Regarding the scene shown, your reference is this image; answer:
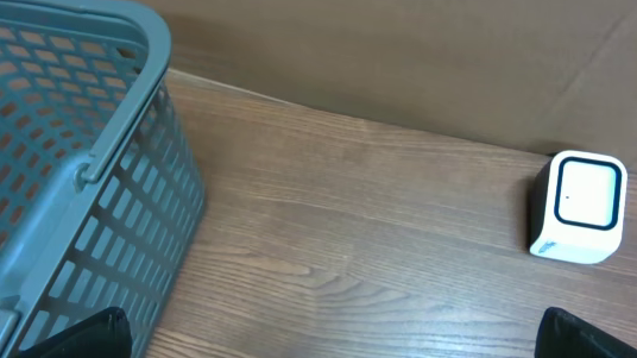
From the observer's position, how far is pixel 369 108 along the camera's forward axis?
62.3 centimetres

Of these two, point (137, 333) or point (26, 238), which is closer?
point (137, 333)

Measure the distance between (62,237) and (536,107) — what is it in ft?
1.785

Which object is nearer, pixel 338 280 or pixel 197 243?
pixel 338 280

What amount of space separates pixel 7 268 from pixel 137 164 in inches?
12.59

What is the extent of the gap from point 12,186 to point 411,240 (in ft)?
1.726

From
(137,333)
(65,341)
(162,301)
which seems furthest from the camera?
(162,301)

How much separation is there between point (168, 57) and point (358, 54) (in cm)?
29.0

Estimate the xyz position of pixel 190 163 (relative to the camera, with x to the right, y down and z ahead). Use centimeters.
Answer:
(-15.1, -1.8, 46.1)

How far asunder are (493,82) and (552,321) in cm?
47.7

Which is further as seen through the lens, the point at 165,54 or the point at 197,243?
the point at 197,243

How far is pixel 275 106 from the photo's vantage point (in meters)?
0.652

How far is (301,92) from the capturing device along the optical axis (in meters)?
0.640

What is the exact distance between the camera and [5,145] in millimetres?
480

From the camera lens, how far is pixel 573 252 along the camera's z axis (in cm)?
47.3

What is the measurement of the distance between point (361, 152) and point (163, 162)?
306mm

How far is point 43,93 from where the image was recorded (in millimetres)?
486

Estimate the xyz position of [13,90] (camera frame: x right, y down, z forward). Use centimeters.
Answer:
(-36.3, -10.5, 46.8)

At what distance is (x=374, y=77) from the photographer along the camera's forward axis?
56.1 cm

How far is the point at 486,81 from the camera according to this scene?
1.642 ft

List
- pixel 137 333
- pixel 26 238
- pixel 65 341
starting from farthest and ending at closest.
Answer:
pixel 26 238, pixel 137 333, pixel 65 341

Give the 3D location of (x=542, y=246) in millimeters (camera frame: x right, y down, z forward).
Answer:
(287, 87, 482)

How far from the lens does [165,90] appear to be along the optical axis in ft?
1.175
